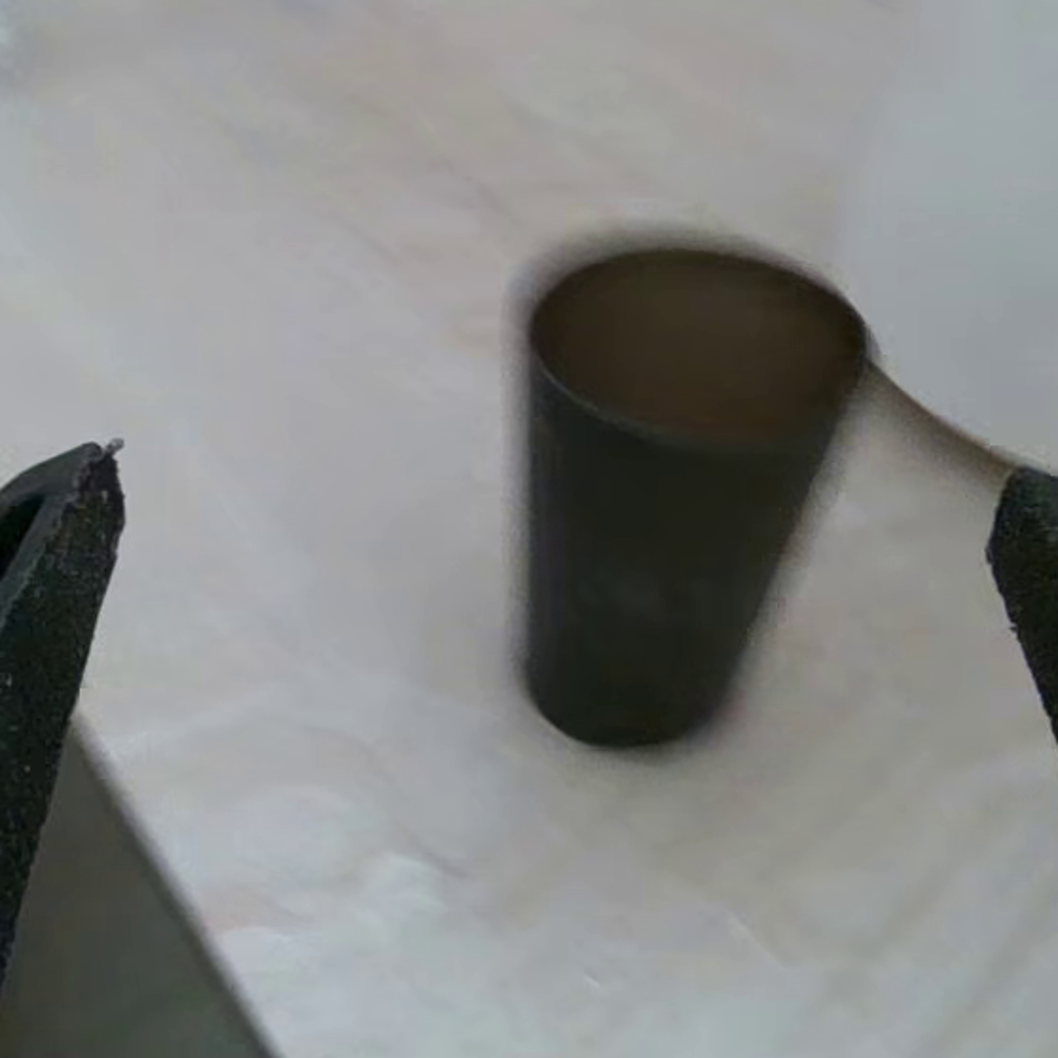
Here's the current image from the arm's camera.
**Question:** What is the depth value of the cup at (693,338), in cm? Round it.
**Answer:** 30 cm.

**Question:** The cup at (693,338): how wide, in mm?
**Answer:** 62 mm.

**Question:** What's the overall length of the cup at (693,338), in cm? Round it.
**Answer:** 12 cm.

